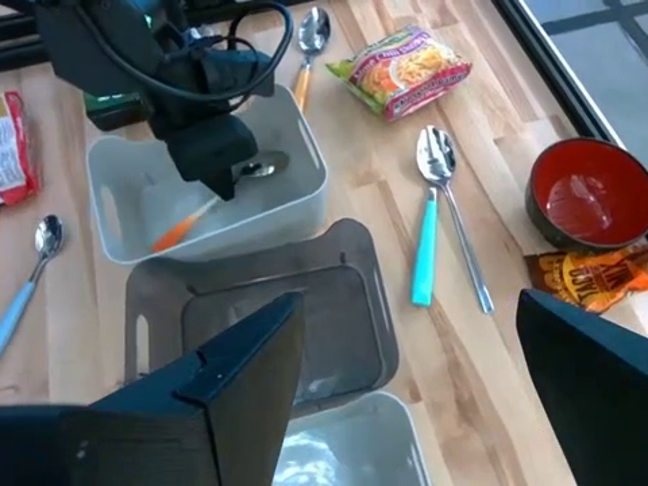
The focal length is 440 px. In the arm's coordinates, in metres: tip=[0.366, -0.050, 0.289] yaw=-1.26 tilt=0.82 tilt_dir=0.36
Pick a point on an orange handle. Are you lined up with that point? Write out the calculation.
Orange handle: pixel (178, 230)
Where the gripper would land if lowered vertically: (408, 406)
Error right in the image ≈ -0.224 m
Error up in the image ≈ 0.172 m
Image right, in the arm's axes = (cos(yaw), sin(yaw)) = (cos(-1.26), sin(-1.26)) = (0.306, -0.952)
Image up, in the arm's axes = (-sin(yaw), cos(yaw)) = (0.952, 0.306)
Move = error right · image right + error up · image up = -0.224 · (0.306, -0.952) + 0.172 · (0.952, 0.306) = (0.095, 0.266) m
Target = tip + move = (0.366, -0.050) + (0.095, 0.266) = (0.461, 0.216) m
Length of the move = √(0.095² + 0.266²) = 0.282 m
Lined up (within 0.02 m)? 0.282 ≥ 0.02, so no
